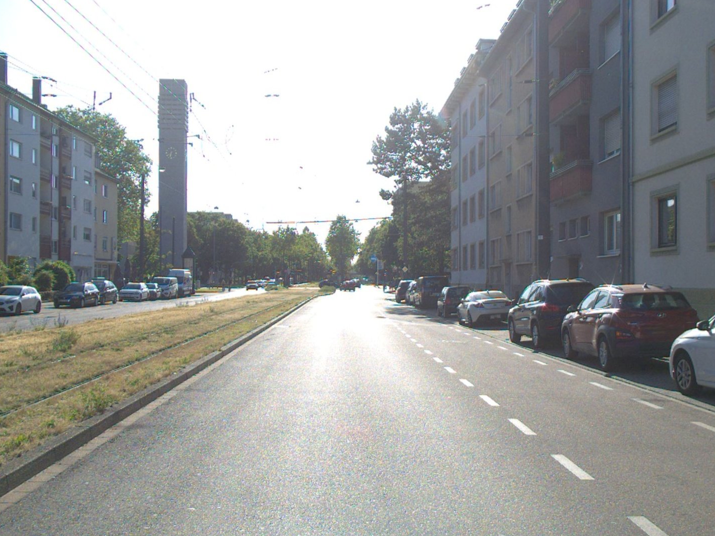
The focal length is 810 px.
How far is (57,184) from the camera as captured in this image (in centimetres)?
7476

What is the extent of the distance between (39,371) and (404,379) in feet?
20.4

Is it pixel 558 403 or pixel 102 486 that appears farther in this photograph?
pixel 558 403

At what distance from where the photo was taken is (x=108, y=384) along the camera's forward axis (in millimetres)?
11647

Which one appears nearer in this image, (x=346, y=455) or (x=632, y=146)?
(x=346, y=455)

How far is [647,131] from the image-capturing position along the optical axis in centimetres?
2416

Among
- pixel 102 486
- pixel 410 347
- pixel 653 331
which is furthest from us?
pixel 410 347

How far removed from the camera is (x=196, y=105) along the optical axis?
24.8 m

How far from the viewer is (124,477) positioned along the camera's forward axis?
22.2ft

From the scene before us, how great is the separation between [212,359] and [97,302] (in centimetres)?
4136

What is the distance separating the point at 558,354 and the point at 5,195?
53629 millimetres

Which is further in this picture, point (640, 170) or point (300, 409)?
point (640, 170)

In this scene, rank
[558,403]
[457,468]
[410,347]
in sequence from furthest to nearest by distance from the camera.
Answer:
[410,347] → [558,403] → [457,468]

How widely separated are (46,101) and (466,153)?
38515 millimetres

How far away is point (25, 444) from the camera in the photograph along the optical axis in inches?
291

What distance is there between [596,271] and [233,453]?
23.0m

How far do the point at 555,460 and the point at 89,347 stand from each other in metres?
12.8

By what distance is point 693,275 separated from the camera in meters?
21.0

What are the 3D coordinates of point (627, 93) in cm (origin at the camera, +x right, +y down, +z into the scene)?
(854, -525, 2554)

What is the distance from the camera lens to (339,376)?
14445 millimetres

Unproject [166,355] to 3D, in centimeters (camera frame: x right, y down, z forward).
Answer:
(-394, 172, 1669)

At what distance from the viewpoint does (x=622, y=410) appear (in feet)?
35.0

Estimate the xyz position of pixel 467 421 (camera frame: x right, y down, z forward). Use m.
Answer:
(1.33, 1.77, 9.75)
